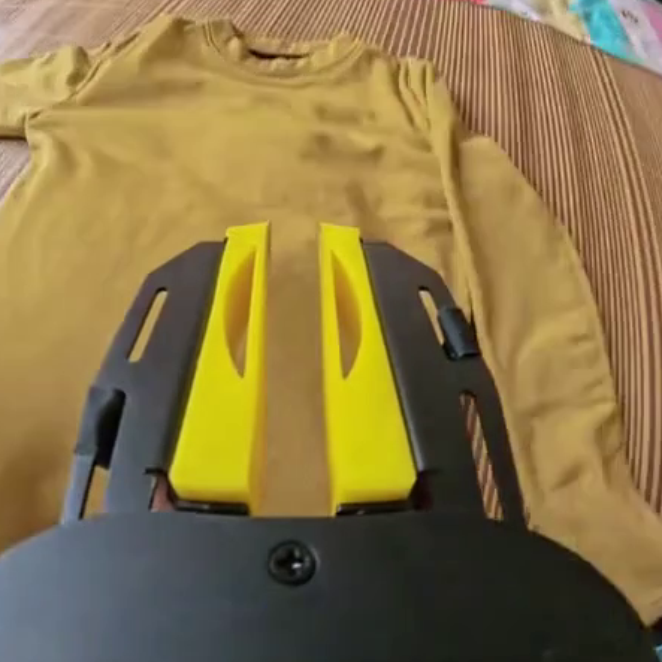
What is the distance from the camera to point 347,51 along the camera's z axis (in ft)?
1.355

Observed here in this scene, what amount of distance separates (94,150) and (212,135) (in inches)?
4.70

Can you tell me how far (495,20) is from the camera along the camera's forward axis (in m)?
0.507

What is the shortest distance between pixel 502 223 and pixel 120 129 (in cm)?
38.9

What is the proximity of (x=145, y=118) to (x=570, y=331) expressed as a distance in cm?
45.5

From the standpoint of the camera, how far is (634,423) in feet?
1.069

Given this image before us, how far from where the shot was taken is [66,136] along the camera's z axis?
33.5 centimetres

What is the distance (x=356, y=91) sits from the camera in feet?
1.304

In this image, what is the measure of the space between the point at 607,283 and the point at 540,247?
83 millimetres

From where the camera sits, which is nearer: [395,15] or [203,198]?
[203,198]

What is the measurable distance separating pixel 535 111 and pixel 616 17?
50.0 centimetres

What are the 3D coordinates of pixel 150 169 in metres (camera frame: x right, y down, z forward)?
(-0.167, -0.143, 0.340)

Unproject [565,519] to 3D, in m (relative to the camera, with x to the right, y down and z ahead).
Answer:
(0.183, 0.154, 0.294)

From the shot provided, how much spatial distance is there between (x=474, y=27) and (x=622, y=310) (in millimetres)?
448

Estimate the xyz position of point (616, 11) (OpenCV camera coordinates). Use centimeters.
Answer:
(62.9, -61.8, 59.1)

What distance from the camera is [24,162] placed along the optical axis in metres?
0.338

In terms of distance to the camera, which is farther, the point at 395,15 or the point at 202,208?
the point at 395,15

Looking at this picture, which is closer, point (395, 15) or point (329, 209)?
point (329, 209)

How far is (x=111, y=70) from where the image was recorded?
14.09 inches

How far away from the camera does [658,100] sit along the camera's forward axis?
19.23 inches

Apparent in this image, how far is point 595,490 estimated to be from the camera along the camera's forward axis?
30.2 centimetres
